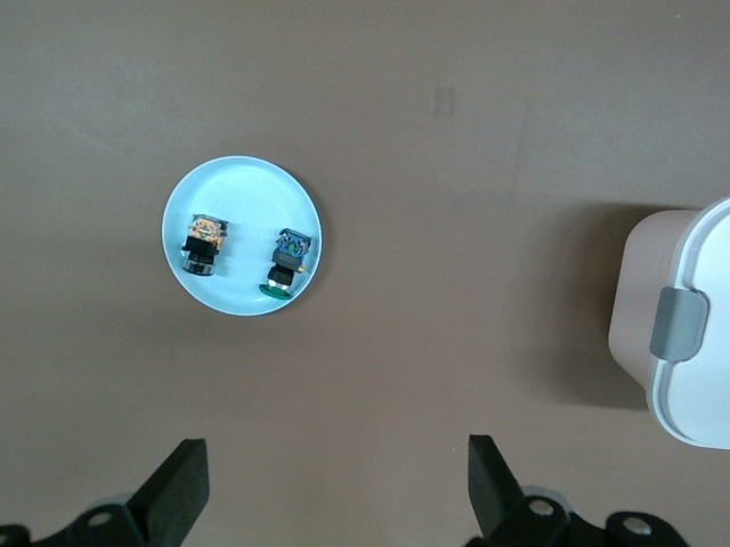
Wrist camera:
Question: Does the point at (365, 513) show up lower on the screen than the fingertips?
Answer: Yes.

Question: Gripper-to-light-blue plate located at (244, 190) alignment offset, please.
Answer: Correction is 13.4 centimetres left and 13.3 centimetres up.

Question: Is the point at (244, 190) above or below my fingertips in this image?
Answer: The point at (244, 190) appears above the fingertips in the image.

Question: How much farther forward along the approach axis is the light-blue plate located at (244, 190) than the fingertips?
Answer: 36.1 centimetres from the fingertips.

